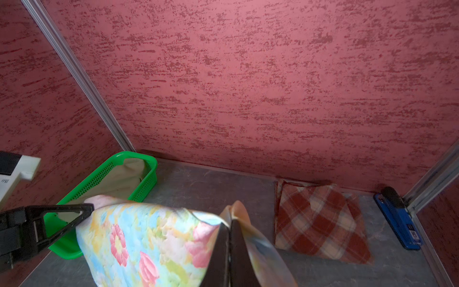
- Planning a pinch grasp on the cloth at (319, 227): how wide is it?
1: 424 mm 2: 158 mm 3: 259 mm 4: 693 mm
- 3
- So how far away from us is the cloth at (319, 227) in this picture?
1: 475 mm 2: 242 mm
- 1
